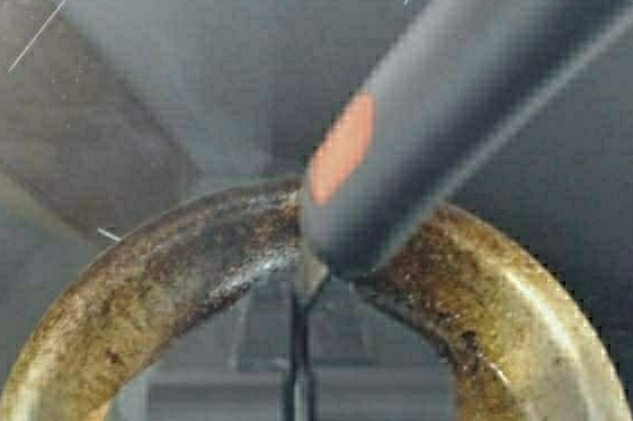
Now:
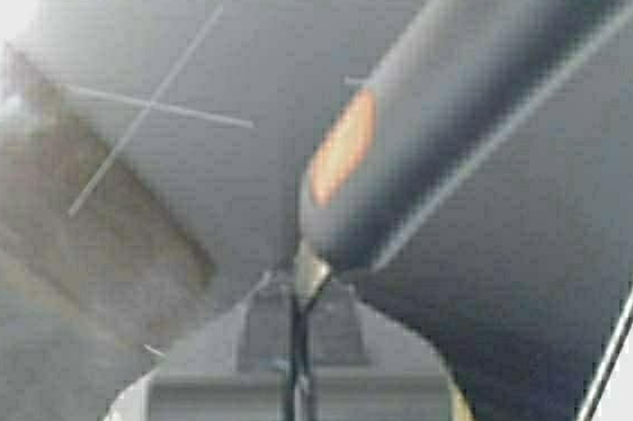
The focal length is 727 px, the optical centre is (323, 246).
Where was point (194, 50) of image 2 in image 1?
out of view
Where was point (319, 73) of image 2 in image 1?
out of view
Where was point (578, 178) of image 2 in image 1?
out of view
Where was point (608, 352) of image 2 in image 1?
out of view
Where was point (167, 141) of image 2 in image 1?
out of view
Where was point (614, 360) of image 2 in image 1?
out of view
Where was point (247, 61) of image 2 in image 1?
out of view
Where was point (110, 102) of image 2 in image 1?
out of view
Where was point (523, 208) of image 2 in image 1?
[617, 56]
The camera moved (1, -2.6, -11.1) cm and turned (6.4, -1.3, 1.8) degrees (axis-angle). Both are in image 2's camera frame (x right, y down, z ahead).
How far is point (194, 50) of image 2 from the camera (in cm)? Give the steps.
Match in image 1: out of view, so can't triangulate
Depth by eye ~ 58.3 cm
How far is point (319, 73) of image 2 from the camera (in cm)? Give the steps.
Match in image 1: out of view, so can't triangulate
Depth by eye ~ 51.4 cm
